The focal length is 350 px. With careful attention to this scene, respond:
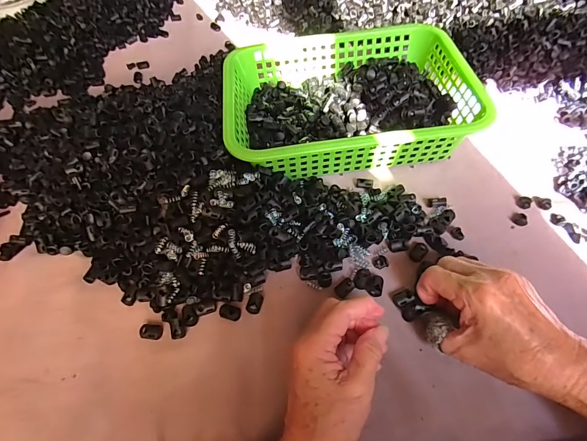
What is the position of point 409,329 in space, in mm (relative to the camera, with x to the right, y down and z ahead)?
(109, 103, 326)

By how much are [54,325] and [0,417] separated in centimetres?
8.1

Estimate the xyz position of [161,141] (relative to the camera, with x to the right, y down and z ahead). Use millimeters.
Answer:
(-163, -98, 427)

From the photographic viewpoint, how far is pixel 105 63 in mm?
635

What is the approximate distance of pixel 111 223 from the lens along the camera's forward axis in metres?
0.390

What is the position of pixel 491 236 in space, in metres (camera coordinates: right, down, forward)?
(0.217, 0.017, 0.379)

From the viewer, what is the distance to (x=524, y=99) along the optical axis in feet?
1.663

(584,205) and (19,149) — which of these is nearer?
(584,205)

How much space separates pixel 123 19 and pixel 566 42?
2.537 feet

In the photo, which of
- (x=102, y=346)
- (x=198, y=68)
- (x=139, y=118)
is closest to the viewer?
(x=102, y=346)

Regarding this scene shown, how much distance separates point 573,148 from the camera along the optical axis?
435 millimetres

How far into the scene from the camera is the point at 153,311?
0.353 m

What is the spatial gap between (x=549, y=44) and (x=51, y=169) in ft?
2.405

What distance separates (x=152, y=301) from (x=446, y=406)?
0.951 feet

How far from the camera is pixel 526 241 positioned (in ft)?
1.230

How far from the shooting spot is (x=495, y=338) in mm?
256

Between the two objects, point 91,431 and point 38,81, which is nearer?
point 91,431

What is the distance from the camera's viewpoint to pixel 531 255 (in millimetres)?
367

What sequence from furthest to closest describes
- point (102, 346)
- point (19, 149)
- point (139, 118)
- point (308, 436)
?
point (19, 149) > point (139, 118) > point (102, 346) > point (308, 436)

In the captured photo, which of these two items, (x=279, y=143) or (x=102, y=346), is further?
(x=279, y=143)

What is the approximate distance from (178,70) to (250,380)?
51.9cm

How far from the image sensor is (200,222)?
352mm

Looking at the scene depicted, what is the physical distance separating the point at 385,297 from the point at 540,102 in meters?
0.391
